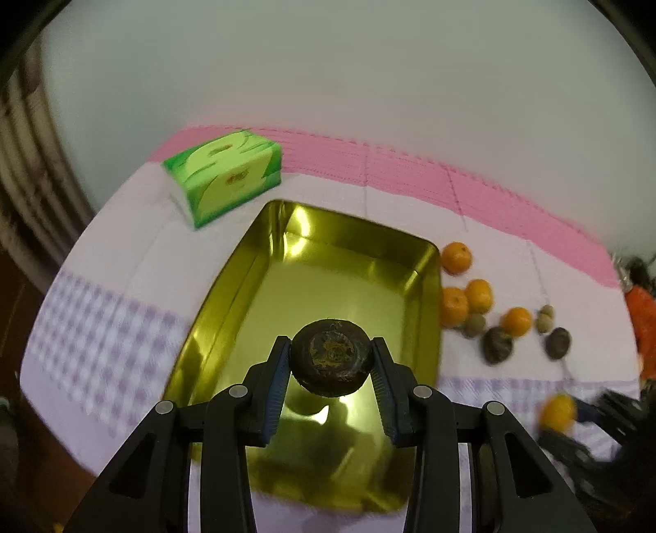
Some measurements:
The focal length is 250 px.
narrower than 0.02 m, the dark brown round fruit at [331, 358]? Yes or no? No.
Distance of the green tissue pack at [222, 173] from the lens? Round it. 24 cm.
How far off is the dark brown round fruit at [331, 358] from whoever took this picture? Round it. 10 cm.
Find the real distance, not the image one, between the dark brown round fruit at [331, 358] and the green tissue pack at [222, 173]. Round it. 24 cm.
